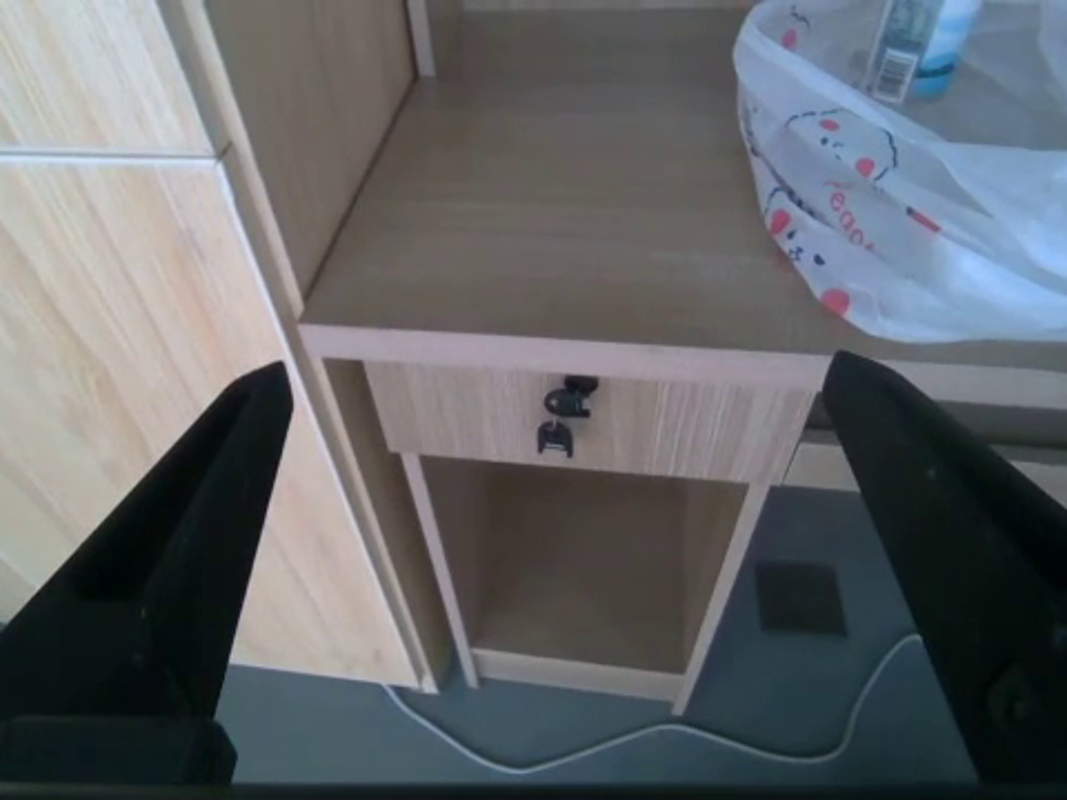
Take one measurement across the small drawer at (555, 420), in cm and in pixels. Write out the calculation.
Physical size ≈ 28.7 cm
Edges: (378, 409), (797, 437)
Apparent size = sqrt((797 - 378)^2 + (437 - 409)^2) = 420 px
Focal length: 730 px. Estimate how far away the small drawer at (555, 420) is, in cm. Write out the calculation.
Depth = focal length * physical size / apparent size = 730 * 28.7 / 420 = 49.9 cm
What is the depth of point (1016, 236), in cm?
33.5
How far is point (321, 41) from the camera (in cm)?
45.2
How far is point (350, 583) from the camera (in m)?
0.703
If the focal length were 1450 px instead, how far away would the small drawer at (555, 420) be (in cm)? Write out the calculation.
Depth = focal length * physical size / apparent size = 1450 * 28.7 / 420 = 99.1 cm
